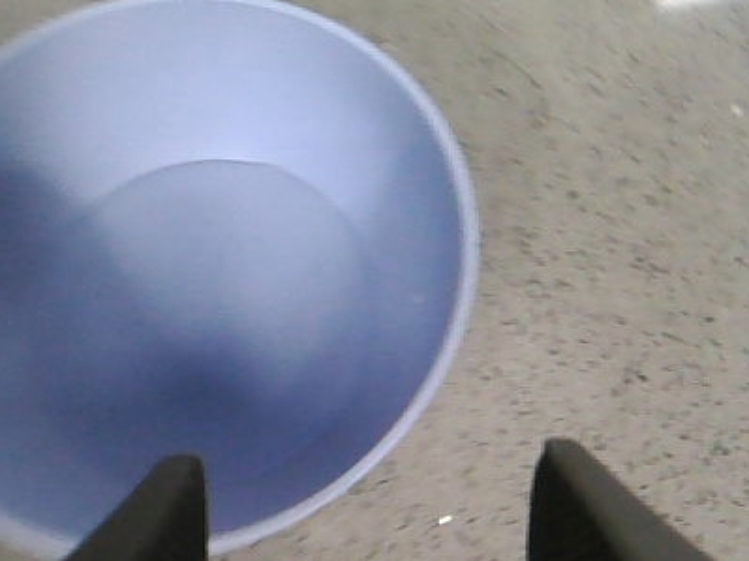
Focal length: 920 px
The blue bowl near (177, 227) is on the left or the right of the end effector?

Left

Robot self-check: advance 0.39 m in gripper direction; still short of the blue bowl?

No

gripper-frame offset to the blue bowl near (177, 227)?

0.062 m to the left / 0.023 m down / 0.187 m forward

